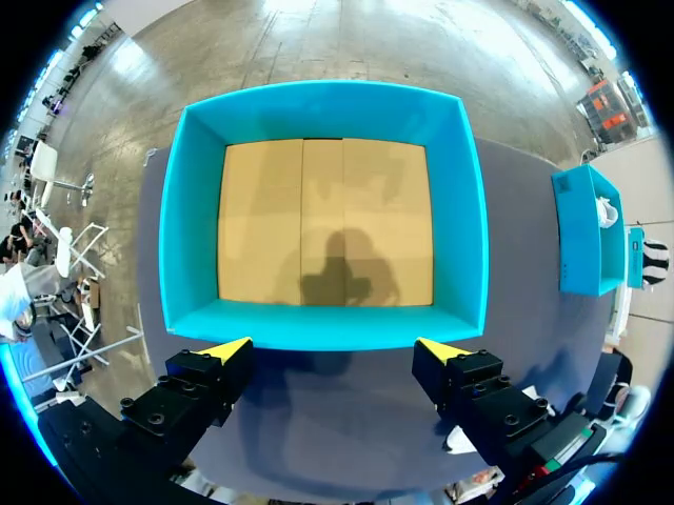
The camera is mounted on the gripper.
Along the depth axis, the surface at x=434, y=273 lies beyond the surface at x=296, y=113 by 7.2 cm.
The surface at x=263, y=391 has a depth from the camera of 34.2 cm.
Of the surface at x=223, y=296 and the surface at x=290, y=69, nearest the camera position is the surface at x=223, y=296.
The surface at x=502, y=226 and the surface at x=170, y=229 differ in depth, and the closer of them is the surface at x=170, y=229.
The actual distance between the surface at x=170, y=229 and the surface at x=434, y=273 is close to 38.2 cm.
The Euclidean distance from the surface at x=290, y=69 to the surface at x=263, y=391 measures 166.4 cm.
